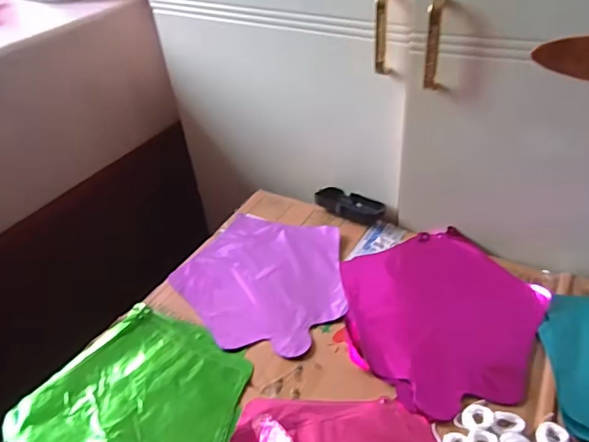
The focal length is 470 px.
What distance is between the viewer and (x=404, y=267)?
2.114 ft

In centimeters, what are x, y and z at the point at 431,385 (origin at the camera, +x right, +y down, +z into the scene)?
(14.6, 17.5, 51.0)

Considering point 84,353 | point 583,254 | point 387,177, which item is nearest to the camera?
point 84,353

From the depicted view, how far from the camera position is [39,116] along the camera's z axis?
87.0cm

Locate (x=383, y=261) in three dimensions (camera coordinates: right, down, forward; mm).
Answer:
(124, 56, 661)

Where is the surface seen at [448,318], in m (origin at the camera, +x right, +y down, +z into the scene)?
(0.184, 0.116, 0.569)

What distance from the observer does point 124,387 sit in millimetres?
538

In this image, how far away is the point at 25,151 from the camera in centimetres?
87.3

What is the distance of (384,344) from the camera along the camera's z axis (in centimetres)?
55.2

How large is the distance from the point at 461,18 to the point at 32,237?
2.896 ft

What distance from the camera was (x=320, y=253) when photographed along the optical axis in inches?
26.57

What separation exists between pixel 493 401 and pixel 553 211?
28.4 cm

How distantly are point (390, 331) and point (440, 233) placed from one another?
19.7 centimetres

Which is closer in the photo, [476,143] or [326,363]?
[326,363]

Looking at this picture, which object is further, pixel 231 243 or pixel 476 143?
pixel 231 243

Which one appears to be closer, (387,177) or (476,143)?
(476,143)

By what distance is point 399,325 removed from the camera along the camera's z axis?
1.868ft

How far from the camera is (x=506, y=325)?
1.831 feet

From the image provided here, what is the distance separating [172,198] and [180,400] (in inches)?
24.62

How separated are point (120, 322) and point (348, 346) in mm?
290

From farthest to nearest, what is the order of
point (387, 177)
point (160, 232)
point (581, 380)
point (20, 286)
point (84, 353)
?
point (160, 232) > point (20, 286) > point (387, 177) > point (84, 353) > point (581, 380)

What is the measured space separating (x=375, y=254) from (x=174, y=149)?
22.01 inches

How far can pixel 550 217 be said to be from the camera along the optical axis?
64.0 cm
